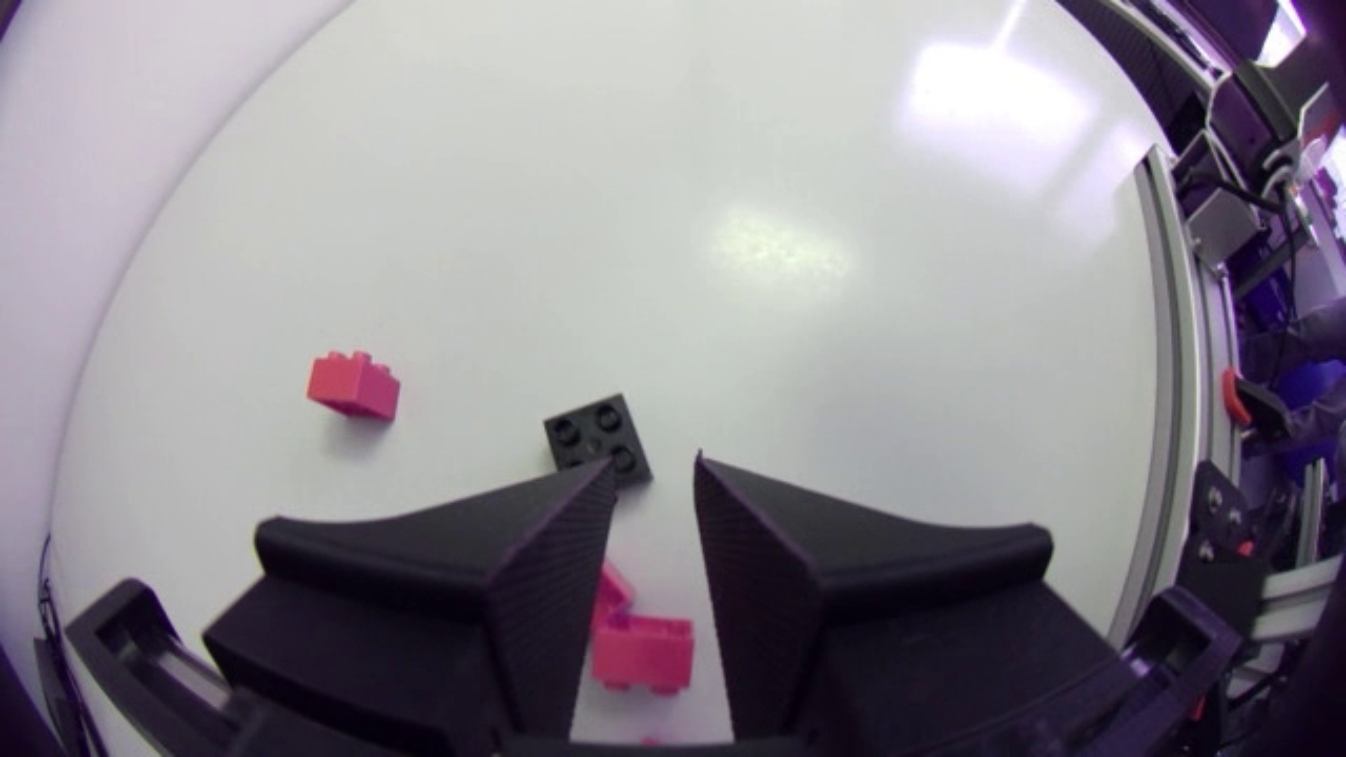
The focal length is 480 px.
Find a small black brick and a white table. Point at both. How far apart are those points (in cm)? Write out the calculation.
Small black brick: at (600, 438), depth ≈ 16.6 cm
White table: at (844, 251), depth ≈ 20.8 cm
Difference in the image plane ≈ 13.3 cm
Depth difference = 20.8 − 16.6 = 4.2 cm
Total distance = √(difference in the image plane² + depth difference²) = √(13.3² + 4.2²) = 13.9 cm
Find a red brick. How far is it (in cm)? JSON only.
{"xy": [354, 387], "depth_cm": 16.8}
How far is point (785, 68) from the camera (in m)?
0.263
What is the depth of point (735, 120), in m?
0.245
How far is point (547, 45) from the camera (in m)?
0.291
